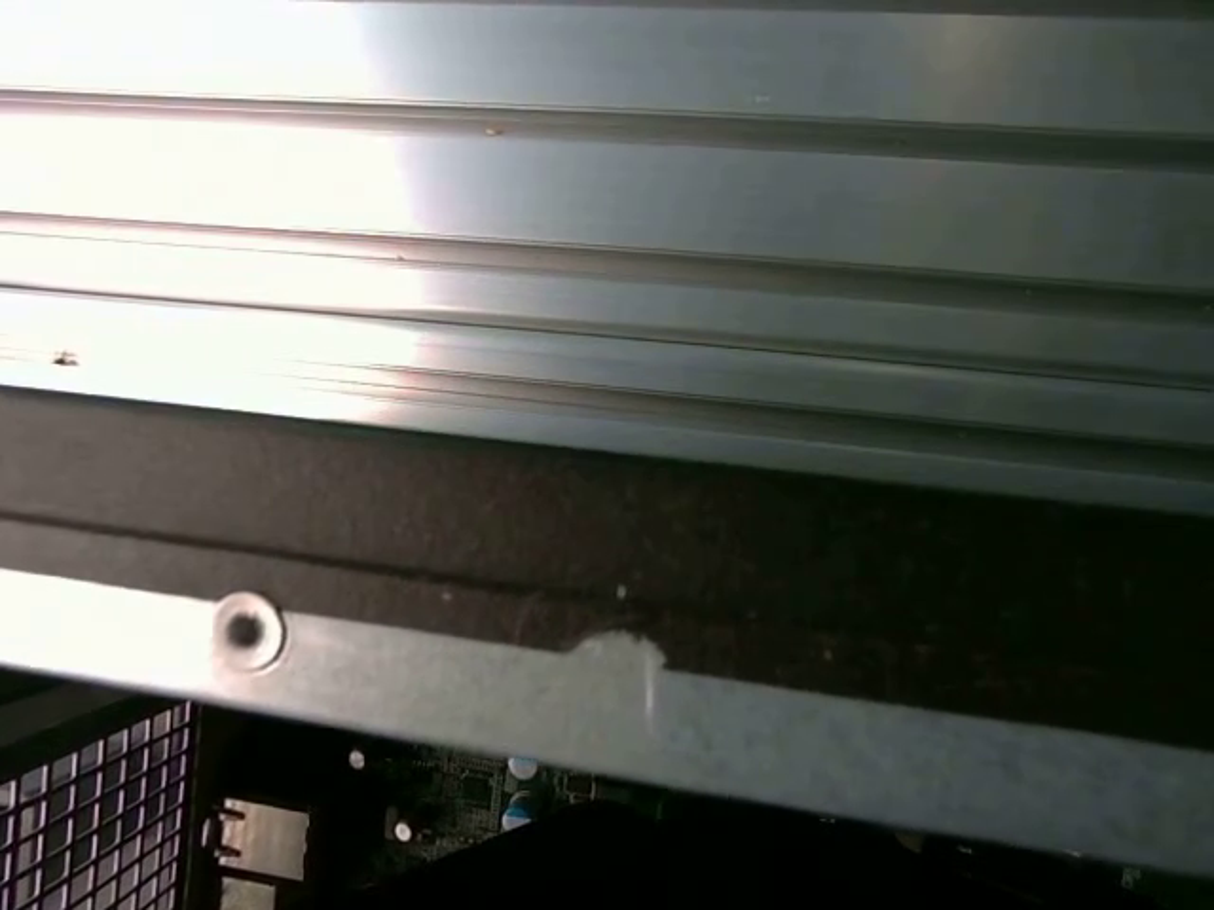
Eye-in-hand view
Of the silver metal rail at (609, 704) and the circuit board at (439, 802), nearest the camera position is the silver metal rail.
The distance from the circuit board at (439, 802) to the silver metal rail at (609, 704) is 7 inches.
